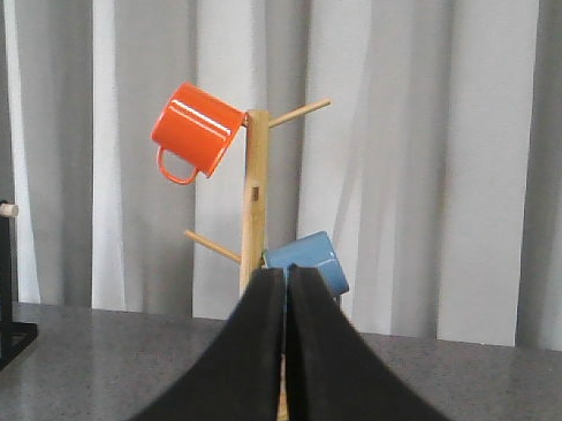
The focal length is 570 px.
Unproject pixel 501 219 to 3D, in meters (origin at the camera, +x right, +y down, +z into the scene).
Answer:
(0.259, 0.010, 0.672)

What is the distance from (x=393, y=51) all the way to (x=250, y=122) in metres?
0.219

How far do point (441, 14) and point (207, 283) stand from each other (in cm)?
43.8

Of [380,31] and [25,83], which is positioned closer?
[380,31]

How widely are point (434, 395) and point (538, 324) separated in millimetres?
203

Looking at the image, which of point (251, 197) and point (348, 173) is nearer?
point (251, 197)

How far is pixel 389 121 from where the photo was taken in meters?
0.657

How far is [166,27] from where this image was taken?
0.675m

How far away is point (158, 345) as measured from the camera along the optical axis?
2.213 ft

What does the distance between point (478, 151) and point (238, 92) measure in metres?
0.286

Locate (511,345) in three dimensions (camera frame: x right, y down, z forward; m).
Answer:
(0.284, 0.165, 0.716)

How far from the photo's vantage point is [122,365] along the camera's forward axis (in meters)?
0.631

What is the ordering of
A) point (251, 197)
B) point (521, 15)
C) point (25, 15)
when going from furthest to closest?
point (25, 15), point (521, 15), point (251, 197)

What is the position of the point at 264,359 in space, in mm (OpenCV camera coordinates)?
(-2, 20, 80)

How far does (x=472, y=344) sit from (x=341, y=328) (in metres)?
0.684

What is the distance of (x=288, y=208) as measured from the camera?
72.7 cm

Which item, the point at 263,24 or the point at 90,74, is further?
the point at 90,74

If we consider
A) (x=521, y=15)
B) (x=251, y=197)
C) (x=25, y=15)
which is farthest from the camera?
(x=25, y=15)

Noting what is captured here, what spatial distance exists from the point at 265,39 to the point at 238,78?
2.13 inches

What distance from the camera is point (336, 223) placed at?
69.6 cm

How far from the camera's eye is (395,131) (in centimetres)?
66.2

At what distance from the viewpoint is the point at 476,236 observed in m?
0.684

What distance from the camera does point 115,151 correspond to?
2.241 feet
